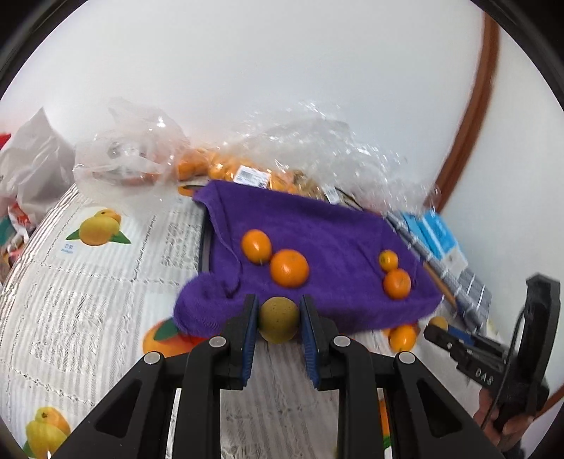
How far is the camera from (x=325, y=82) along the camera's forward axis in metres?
0.359

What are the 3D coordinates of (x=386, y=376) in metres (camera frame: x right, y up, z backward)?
(0.039, -0.048, -0.061)

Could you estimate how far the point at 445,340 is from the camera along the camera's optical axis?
0.153m

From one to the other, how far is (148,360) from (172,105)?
0.439 meters

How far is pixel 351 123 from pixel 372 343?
1.507ft

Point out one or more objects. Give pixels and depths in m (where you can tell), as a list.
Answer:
- purple towel [317, 226]: 0.343 m
- yellow-brown round fruit [279, 319]: 0.106 m
- fruit-print tablecloth [88, 265]

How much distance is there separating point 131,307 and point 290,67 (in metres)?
0.470

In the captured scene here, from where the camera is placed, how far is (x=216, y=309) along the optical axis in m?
0.143

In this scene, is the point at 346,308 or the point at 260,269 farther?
the point at 260,269

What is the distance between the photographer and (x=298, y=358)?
0.552ft

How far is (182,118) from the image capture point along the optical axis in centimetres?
34.5

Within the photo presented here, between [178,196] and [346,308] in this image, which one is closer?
[346,308]

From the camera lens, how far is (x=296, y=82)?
1.150 feet

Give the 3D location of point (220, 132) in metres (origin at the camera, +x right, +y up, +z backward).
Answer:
(-0.115, 0.222, -0.376)

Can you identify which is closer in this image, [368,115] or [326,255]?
[326,255]

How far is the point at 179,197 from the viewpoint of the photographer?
288 mm

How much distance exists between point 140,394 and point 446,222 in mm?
845

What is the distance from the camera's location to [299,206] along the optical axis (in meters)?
0.335
